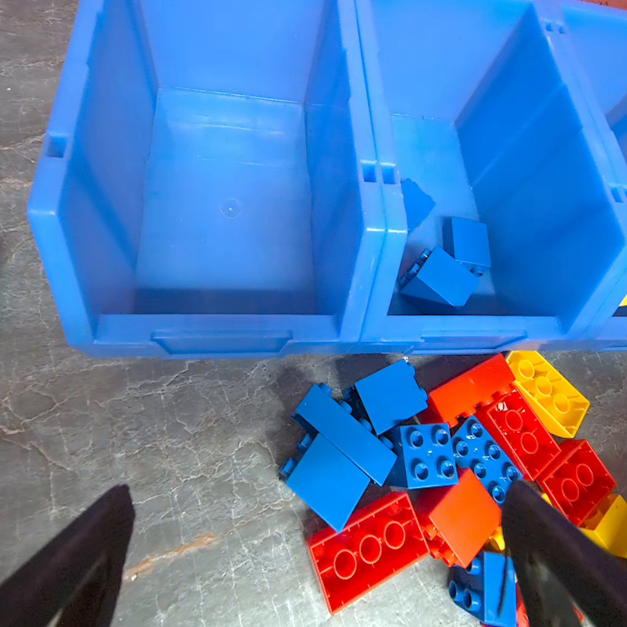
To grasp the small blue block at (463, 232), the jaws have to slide right.
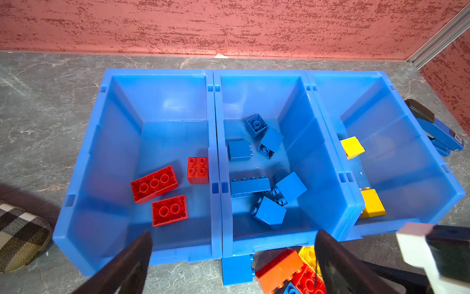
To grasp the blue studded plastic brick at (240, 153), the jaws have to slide right.
